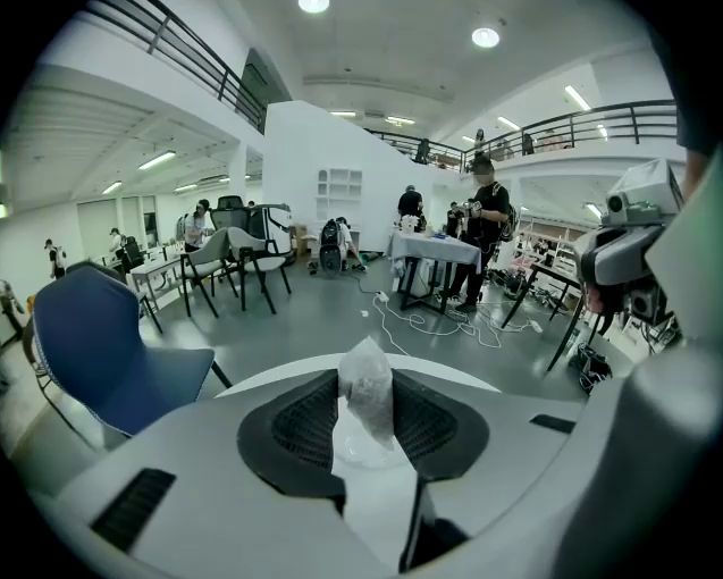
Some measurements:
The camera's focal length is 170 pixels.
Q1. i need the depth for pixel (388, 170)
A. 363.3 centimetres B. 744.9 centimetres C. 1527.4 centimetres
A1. A

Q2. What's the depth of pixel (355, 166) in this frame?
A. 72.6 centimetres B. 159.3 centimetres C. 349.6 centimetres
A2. C

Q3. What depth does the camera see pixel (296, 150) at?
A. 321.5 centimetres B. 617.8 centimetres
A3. A

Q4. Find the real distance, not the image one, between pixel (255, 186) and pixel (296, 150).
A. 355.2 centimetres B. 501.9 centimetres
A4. A

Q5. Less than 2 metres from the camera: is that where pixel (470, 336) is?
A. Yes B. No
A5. A

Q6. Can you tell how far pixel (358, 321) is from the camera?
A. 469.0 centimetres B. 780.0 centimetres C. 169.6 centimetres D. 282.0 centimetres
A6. C

